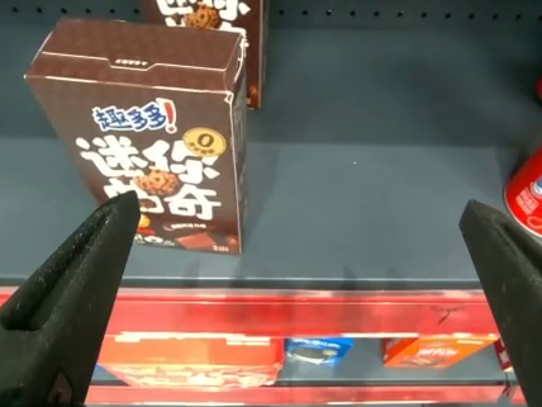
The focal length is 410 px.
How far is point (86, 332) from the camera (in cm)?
9.4
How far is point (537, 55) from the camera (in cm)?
43.2
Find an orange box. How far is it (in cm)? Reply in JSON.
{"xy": [437, 350], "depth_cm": 59.0}
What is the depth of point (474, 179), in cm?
34.6
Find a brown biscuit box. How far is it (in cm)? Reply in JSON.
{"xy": [136, 83], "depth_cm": 17.6}
